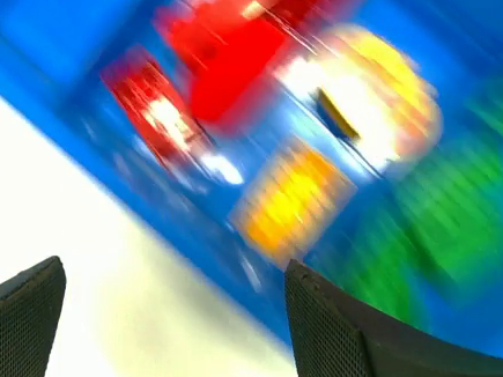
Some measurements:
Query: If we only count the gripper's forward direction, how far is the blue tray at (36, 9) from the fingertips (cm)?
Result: 20.9
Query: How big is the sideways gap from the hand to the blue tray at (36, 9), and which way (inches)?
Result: left: 3.8
